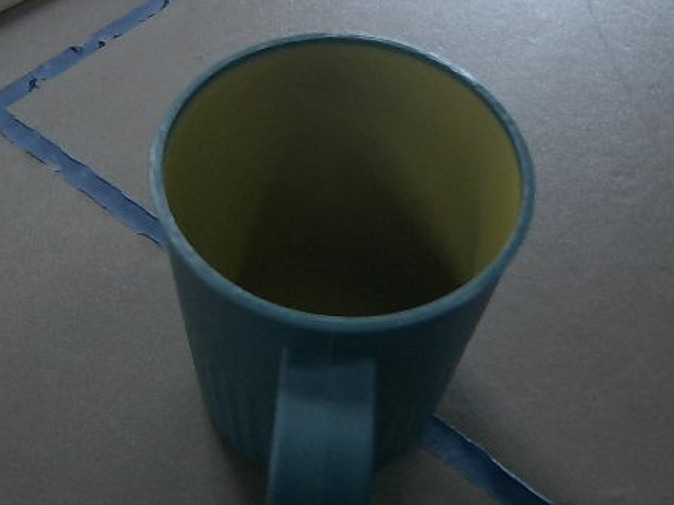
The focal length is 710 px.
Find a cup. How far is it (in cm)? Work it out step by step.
Pixel: (344, 184)
Edge pixels: (215, 426), (412, 47)
Apparent size = √((412 − 215)² + (426 − 47)²) = 427 px
True size ≈ 11.5 cm
Depth = focal length × true size / apparent size = 710 × 11.5 / 427 = 19.1 cm
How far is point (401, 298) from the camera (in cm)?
22.6
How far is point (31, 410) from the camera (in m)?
0.206
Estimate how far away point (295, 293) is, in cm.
22.6
